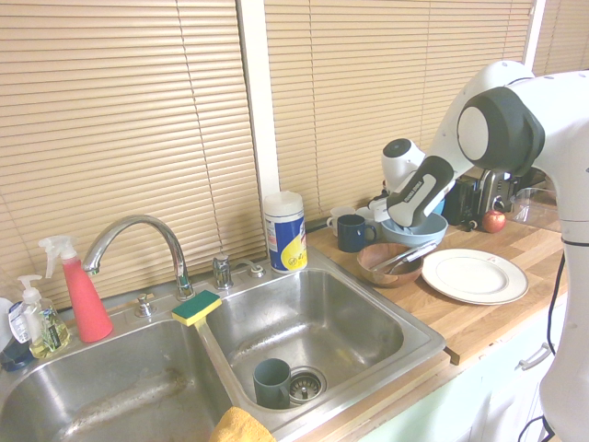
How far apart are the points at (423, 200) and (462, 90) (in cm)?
23.1
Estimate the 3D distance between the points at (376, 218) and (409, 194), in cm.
28.7
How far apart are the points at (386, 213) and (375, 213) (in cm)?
3.1
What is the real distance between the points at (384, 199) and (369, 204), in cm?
4.2
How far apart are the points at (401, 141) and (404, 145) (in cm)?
1.7
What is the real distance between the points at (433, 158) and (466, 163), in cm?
5.4
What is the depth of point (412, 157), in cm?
83.3
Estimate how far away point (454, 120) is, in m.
0.59
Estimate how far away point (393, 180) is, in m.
0.90
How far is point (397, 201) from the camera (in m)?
0.80
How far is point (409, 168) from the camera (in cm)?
85.1
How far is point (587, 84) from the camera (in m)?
0.42
